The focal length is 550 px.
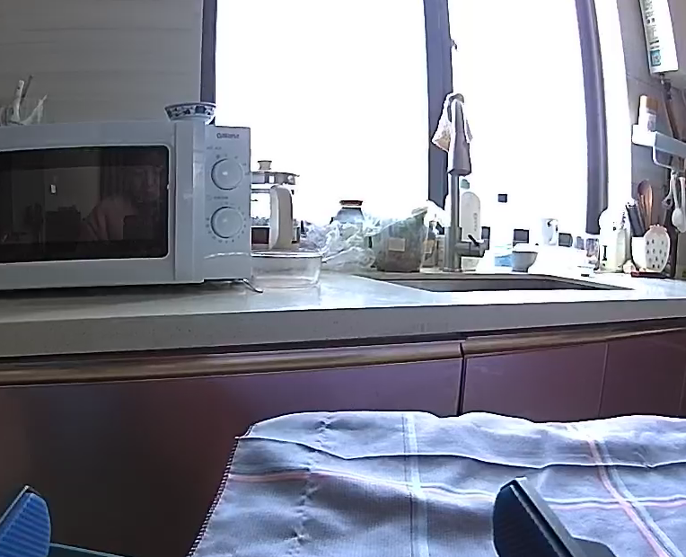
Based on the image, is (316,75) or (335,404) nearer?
(335,404)

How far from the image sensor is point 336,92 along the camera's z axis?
139.8 centimetres

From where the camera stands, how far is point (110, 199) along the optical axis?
737mm

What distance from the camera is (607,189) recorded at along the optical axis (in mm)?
1839

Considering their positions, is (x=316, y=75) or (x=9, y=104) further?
(x=316, y=75)

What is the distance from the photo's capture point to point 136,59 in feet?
3.510

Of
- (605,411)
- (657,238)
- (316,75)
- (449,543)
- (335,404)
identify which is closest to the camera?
(449,543)

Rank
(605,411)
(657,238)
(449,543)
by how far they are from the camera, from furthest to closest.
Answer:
(657,238), (605,411), (449,543)

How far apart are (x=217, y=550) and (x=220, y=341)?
14.10 inches

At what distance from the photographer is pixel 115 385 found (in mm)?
569

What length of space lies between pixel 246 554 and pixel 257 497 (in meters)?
0.064

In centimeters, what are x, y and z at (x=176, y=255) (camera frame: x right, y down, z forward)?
(-23.7, -3.5, 76.8)

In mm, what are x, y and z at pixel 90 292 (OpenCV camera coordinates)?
(-362, 15, 738)

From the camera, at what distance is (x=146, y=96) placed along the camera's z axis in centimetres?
108.7

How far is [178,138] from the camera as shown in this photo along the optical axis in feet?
2.470

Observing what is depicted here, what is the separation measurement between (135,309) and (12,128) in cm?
34.4

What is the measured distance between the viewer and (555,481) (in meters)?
0.379

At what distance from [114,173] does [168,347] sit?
298mm

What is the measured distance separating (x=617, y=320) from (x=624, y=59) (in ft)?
4.177

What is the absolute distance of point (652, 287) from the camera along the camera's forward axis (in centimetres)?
126.9

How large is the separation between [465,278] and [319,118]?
54.2 centimetres

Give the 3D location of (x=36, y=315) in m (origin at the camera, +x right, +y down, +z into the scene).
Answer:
(-0.345, 0.037, 0.555)

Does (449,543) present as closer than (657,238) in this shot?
Yes
